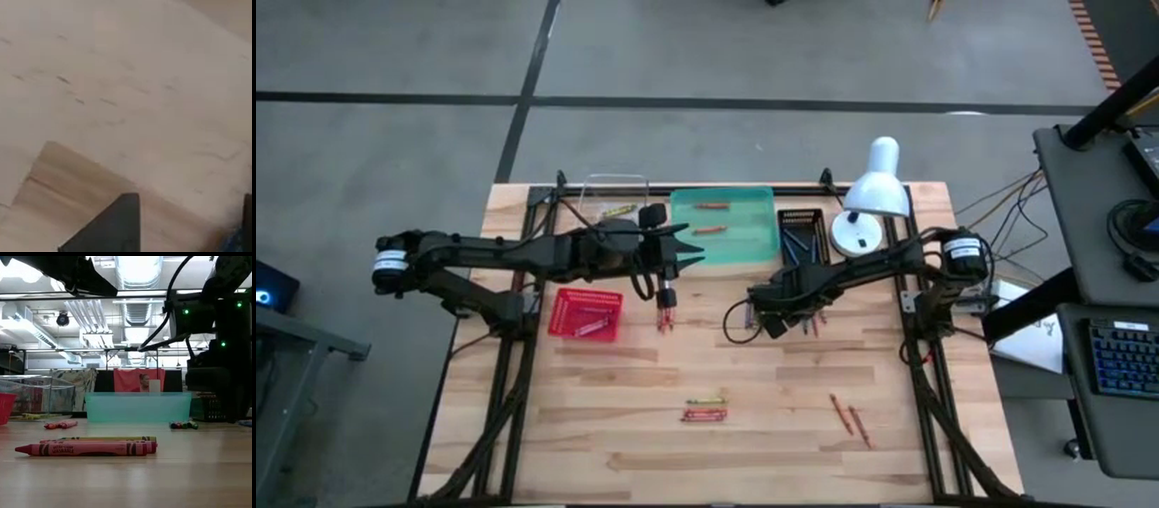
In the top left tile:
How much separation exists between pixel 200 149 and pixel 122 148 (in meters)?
0.020

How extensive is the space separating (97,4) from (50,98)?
24mm

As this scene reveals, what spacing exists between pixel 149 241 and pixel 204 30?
0.055 meters

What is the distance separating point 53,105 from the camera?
10.7 cm

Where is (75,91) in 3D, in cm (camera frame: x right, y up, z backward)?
(-1.2, 0.8, -10.7)

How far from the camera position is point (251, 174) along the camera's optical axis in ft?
0.381

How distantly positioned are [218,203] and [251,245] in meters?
0.023

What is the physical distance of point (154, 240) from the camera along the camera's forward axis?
0.381 feet

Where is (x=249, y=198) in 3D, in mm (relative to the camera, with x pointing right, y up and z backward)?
(29, -17, -101)

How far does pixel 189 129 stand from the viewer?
0.112 m

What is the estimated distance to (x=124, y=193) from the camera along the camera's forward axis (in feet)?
0.371

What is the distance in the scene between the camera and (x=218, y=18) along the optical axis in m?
0.108

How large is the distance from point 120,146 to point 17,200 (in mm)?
28

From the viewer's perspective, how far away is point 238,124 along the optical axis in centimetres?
11.3

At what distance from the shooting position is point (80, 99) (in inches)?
4.25

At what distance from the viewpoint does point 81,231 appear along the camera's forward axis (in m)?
0.082

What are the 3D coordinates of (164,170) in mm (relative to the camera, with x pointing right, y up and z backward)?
(10, -11, -113)
